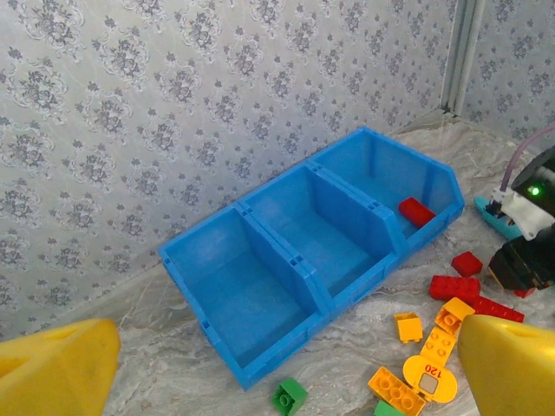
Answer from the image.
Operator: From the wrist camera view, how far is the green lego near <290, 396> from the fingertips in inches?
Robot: 16.0 in
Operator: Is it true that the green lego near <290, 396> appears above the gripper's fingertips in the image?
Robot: no
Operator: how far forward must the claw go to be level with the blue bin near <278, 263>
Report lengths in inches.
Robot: 14.5 in
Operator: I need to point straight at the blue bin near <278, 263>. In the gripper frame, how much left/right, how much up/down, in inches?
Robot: left by 0.4 in, then down by 9.1 in
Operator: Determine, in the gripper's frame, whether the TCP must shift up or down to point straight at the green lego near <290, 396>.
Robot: down
